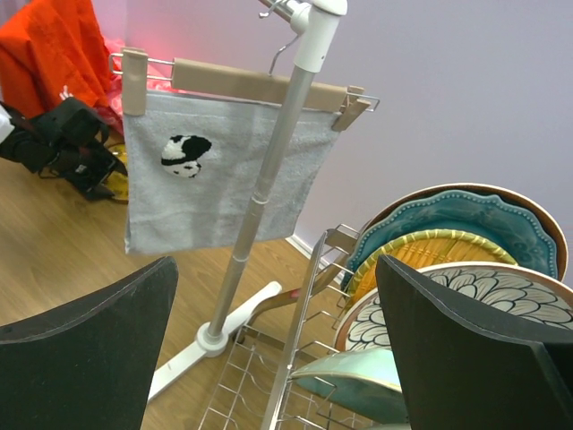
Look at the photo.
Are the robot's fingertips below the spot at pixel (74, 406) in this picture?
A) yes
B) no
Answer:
B) no
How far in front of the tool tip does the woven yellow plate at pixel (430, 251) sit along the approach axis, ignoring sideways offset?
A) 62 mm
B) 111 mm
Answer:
B) 111 mm
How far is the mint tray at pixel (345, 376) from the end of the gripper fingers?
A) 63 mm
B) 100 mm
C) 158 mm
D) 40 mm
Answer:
B) 100 mm
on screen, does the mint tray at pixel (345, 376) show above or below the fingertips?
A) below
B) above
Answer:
A) below
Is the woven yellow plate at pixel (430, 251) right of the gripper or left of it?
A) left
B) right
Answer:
B) right
